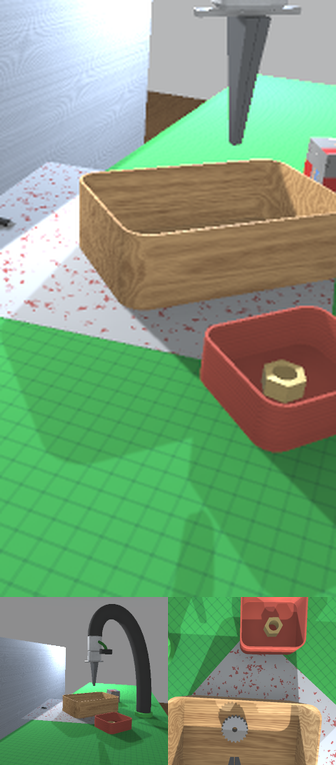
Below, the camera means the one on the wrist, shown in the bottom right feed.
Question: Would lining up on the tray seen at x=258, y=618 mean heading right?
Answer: yes

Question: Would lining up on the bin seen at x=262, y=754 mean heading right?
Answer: yes

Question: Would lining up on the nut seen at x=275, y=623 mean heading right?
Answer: yes

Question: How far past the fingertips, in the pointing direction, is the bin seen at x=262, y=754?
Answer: 13.2 centimetres

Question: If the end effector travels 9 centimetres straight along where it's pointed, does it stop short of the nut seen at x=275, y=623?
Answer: yes

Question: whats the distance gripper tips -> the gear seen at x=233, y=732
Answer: 11.3 centimetres

